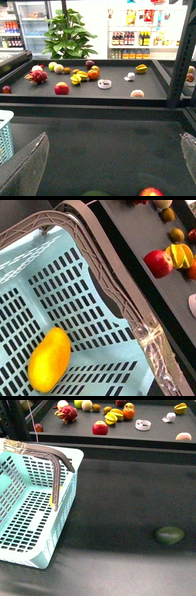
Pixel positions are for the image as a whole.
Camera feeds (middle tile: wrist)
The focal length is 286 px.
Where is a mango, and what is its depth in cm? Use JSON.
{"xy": [49, 359], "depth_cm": 50.6}
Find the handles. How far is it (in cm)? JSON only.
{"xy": [109, 278], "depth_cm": 25.3}
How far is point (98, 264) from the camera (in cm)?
25.5
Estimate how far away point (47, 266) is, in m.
0.540
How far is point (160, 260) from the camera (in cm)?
95.4
